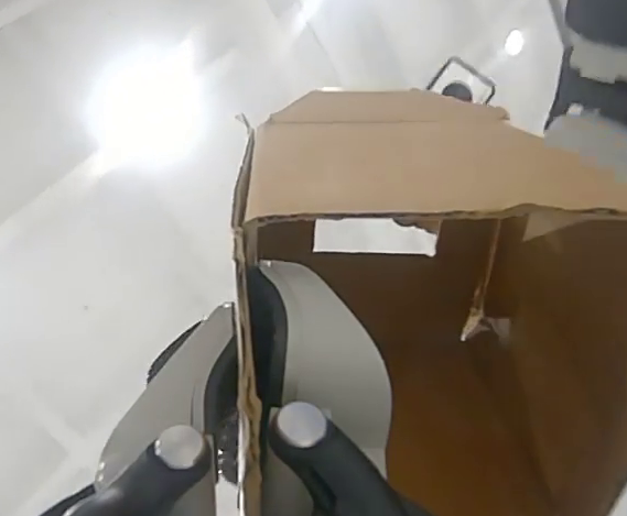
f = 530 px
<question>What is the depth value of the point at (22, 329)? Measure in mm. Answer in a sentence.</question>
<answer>The point at (22, 329) has a depth from the camera of 3527 mm.</answer>
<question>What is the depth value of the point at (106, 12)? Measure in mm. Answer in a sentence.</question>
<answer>The point at (106, 12) has a depth from the camera of 3730 mm.</answer>
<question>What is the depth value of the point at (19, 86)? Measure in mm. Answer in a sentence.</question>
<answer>The point at (19, 86) has a depth from the camera of 3494 mm.</answer>
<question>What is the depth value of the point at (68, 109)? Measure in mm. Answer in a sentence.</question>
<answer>The point at (68, 109) has a depth from the camera of 3637 mm.</answer>
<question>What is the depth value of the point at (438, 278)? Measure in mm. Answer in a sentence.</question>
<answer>The point at (438, 278) has a depth from the camera of 194 mm.</answer>
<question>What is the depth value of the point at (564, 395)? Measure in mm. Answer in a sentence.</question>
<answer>The point at (564, 395) has a depth from the camera of 147 mm.</answer>
